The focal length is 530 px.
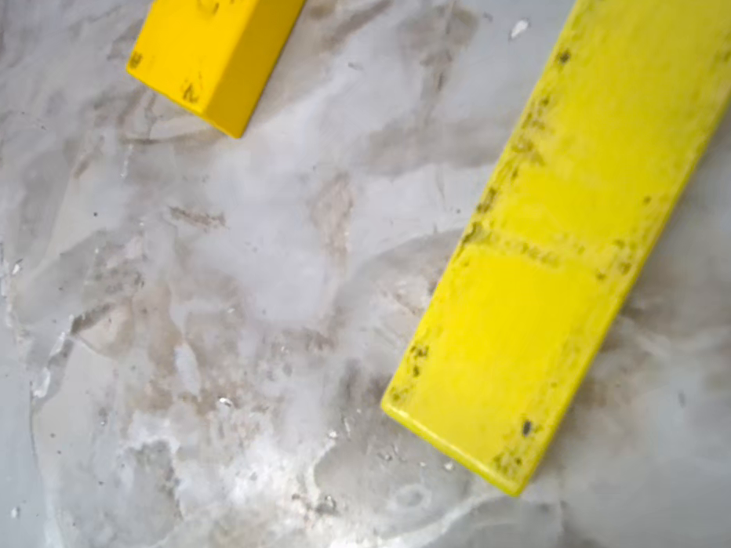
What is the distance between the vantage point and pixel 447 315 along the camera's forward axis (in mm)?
92

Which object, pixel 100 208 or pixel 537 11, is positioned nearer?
pixel 537 11

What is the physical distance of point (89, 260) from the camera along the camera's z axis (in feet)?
0.505

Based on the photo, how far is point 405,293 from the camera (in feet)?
0.367

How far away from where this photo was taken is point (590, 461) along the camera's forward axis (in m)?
0.091

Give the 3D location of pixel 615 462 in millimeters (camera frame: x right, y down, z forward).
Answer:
(44, 31, 89)

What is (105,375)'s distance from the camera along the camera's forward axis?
144mm

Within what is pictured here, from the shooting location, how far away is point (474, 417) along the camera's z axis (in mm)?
87

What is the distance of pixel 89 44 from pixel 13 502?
0.420ft

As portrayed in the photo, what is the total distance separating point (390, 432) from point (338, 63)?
80 millimetres

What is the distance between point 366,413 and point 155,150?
0.297ft

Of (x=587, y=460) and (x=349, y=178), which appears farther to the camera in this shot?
(x=349, y=178)

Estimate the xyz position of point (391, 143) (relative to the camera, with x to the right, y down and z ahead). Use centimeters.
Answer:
(0.6, -2.6, 12.0)

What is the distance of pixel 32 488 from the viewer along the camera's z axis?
148mm

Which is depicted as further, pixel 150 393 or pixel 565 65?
pixel 150 393

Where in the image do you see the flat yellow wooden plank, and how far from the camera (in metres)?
(590, 195), 0.086 metres

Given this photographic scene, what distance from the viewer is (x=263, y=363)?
12.3cm

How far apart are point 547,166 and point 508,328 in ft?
0.086
